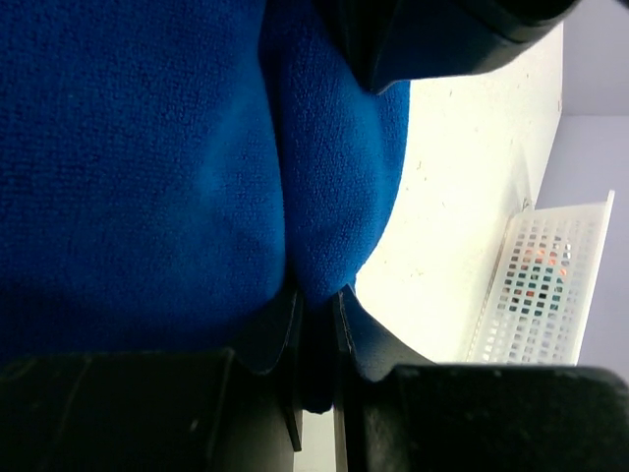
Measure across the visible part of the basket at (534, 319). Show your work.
True size: about 10.9 cm
Edges: (497, 266), (594, 288)
Size in the image = sqrt((594 - 497)^2 + (288 - 266)^2) = 99 px
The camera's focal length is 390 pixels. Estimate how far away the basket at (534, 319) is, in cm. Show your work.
Distance = focal length * true size / size in the image = 390 * 10.9 / 99 = 42.9 cm
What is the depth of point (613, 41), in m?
0.60
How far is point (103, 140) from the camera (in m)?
0.08
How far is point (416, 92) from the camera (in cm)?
23.2
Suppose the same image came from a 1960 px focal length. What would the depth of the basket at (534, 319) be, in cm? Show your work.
Distance = focal length * true size / size in the image = 1960 * 10.9 / 99 = 215.8 cm
